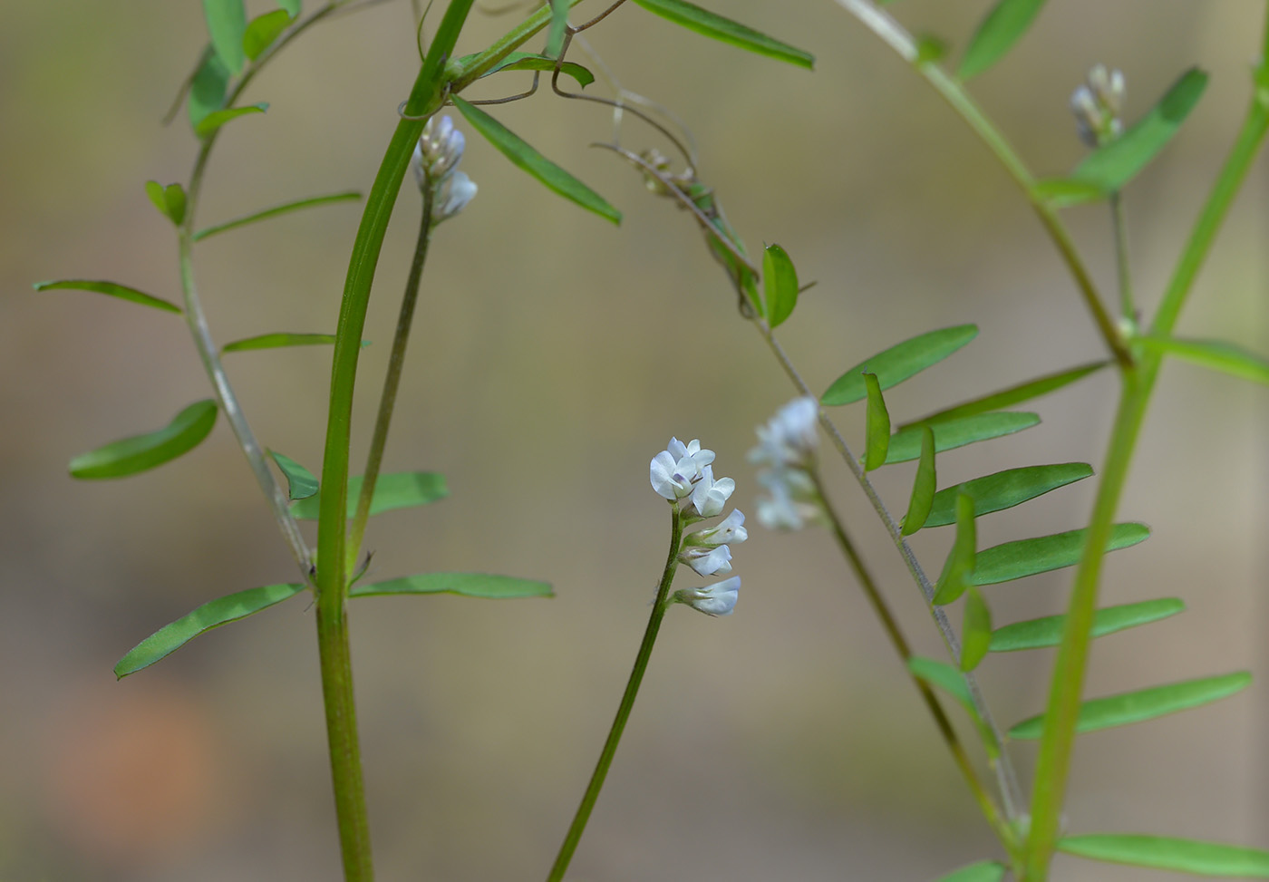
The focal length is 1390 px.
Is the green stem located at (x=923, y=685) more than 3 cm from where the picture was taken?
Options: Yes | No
Yes

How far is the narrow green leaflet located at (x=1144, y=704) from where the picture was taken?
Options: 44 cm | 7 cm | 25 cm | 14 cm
7 cm

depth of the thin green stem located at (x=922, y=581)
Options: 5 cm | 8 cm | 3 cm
8 cm

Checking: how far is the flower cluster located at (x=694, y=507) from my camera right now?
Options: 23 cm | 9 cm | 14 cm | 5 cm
9 cm

